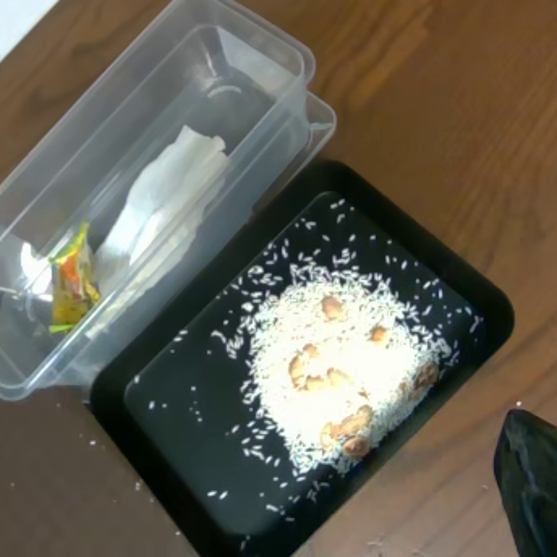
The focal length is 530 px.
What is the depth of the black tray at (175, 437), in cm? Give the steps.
True size ≈ 28.6 cm
Edge pixels: (160, 502), (426, 232)
Apparent size = √((426 - 160)² + (502 - 232)²) = 379 px
Distance from the camera = focal length · true size / apparent size = 530 · 28.6 / 379 = 40.0 cm
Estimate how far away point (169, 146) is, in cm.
45.8
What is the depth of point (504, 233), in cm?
39.6
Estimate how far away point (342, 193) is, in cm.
43.2
